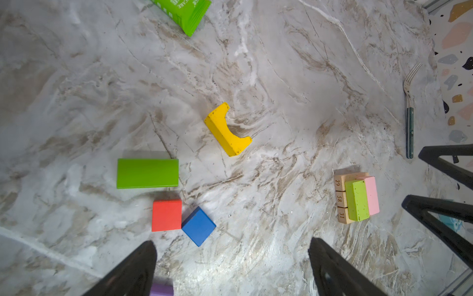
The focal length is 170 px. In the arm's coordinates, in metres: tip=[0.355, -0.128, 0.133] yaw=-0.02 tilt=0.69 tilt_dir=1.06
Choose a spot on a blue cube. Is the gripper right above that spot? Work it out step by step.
Blue cube: pixel (199, 226)
Where the gripper would land: (198, 214)
Offset right in the image: about 0.002 m
Offset up in the image: about -0.013 m
Image right, in the arm's axes = (cos(yaw), sin(yaw)) = (cos(-0.02), sin(-0.02)) = (1.000, -0.020)
Image up, in the arm's axes = (-sin(yaw), cos(yaw)) = (0.020, 1.000)
Move = offset right * image right + offset up * image up = 0.002 * (1.000, -0.020) + (-0.013) * (0.020, 1.000) = (0.002, -0.013) m
New position = tip + move = (0.355, -0.128) + (0.002, -0.013) = (0.357, -0.141) m
Distance to move = sqrt(0.002^2 + (-0.013)^2) = 0.013 m
Lined up (within 0.02 m)? 0.013 < 0.02, so yes
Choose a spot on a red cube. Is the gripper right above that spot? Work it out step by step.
Red cube: pixel (166, 209)
Where the gripper would land: (198, 214)
Offset right in the image: about -0.035 m
Offset up in the image: about 0.008 m
Image right, in the arm's axes = (cos(yaw), sin(yaw)) = (cos(-0.02), sin(-0.02)) = (1.000, -0.020)
Image up, in the arm's axes = (-sin(yaw), cos(yaw)) = (0.020, 1.000)
Move = offset right * image right + offset up * image up = -0.035 * (1.000, -0.020) + 0.008 * (0.020, 1.000) = (-0.035, 0.009) m
New position = tip + move = (0.355, -0.128) + (-0.035, 0.009) = (0.320, -0.119) m
Distance to move = sqrt((-0.035)^2 + 0.009^2) = 0.036 m
Lined up (within 0.02 m)? 0.036 >= 0.02, so no
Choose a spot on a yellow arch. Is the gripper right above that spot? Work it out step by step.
Yellow arch: pixel (234, 144)
Where the gripper would land: (198, 214)
Offset right in the image: about 0.039 m
Offset up in the image: about 0.077 m
Image right, in the arm's axes = (cos(yaw), sin(yaw)) = (cos(-0.02), sin(-0.02)) = (1.000, -0.020)
Image up, in the arm's axes = (-sin(yaw), cos(yaw)) = (0.020, 1.000)
Move = offset right * image right + offset up * image up = 0.039 * (1.000, -0.020) + 0.077 * (0.020, 1.000) = (0.041, 0.076) m
New position = tip + move = (0.355, -0.128) + (0.041, 0.076) = (0.396, -0.052) m
Distance to move = sqrt(0.041^2 + 0.076^2) = 0.086 m
Lined up (within 0.02 m)? 0.086 >= 0.02, so no
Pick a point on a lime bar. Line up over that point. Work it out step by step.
Lime bar: pixel (142, 173)
Where the gripper would land: (198, 214)
Offset right in the image: about -0.061 m
Offset up in the image: about 0.045 m
Image right, in the arm's axes = (cos(yaw), sin(yaw)) = (cos(-0.02), sin(-0.02)) = (1.000, -0.020)
Image up, in the arm's axes = (-sin(yaw), cos(yaw)) = (0.020, 1.000)
Move = offset right * image right + offset up * image up = -0.061 * (1.000, -0.020) + 0.045 * (0.020, 1.000) = (-0.060, 0.046) m
New position = tip + move = (0.355, -0.128) + (-0.060, 0.046) = (0.295, -0.082) m
Distance to move = sqrt((-0.060)^2 + 0.046^2) = 0.076 m
Lined up to begin with (within 0.02 m)? 0.076 >= 0.02, so no
